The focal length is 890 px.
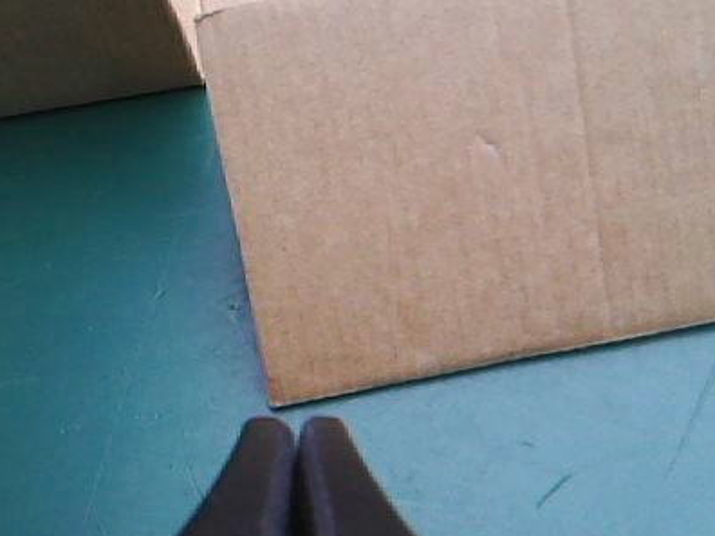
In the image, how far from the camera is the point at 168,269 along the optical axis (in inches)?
9.47

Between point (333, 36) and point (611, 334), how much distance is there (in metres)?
0.10

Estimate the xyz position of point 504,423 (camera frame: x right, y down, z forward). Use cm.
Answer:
(3.6, 3.8, 22.5)

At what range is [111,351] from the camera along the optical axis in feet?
0.76

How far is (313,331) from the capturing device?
8.87 inches

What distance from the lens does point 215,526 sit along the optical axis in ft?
0.29

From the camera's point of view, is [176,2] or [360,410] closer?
[360,410]

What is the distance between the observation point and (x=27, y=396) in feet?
0.74

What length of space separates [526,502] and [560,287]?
2.10 inches

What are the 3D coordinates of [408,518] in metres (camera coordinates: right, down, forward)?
(0.012, 0.060, 0.216)

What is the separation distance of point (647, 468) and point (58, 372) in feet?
0.48

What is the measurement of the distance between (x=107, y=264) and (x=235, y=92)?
6.5 centimetres

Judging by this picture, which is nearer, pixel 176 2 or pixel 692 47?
pixel 692 47

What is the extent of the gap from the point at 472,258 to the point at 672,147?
5.5 centimetres

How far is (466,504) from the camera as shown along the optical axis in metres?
0.22

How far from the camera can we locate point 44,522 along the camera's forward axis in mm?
213

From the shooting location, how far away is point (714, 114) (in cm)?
22.5

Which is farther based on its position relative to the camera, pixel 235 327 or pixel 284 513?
pixel 235 327

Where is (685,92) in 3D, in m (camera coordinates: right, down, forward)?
(0.079, -0.042, 0.224)

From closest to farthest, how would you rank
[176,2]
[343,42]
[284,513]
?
[284,513] → [343,42] → [176,2]

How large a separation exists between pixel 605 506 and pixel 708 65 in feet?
0.35

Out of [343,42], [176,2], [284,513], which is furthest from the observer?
[176,2]

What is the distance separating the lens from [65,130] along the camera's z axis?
0.846 feet
